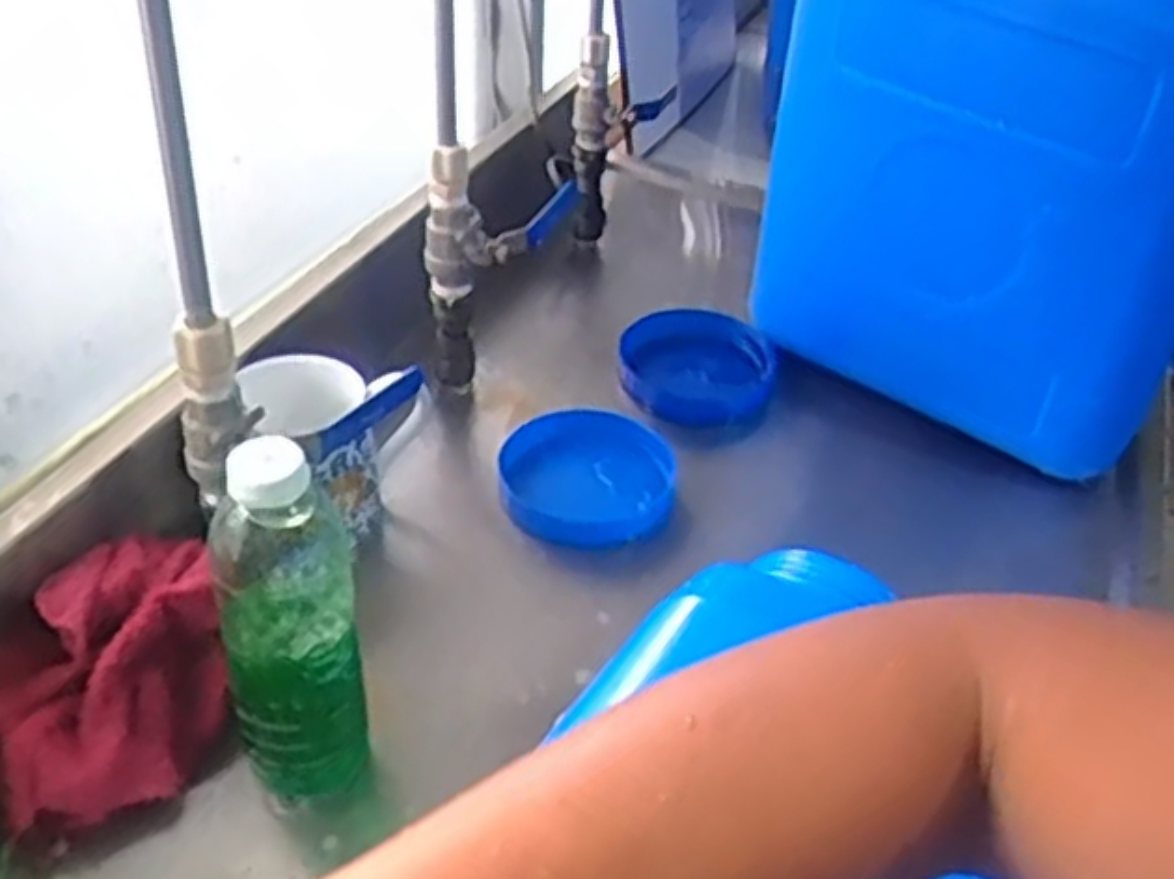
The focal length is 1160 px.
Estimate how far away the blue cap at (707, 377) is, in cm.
90.8
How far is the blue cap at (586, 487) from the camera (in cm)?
78.2
